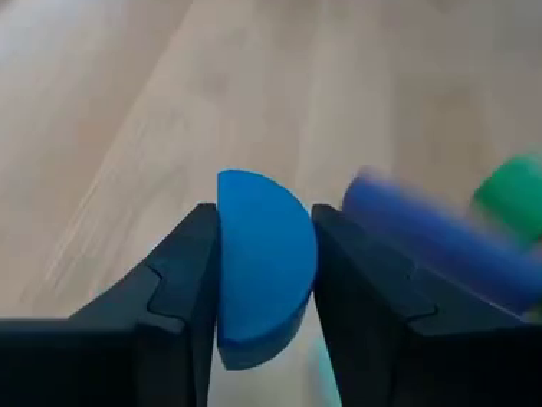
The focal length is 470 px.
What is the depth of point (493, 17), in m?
0.33
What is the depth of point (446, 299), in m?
0.06
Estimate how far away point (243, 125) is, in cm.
25.0
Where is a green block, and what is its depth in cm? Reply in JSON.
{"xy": [526, 196], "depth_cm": 19.5}
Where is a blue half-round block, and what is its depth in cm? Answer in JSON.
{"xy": [268, 229], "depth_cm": 9.5}
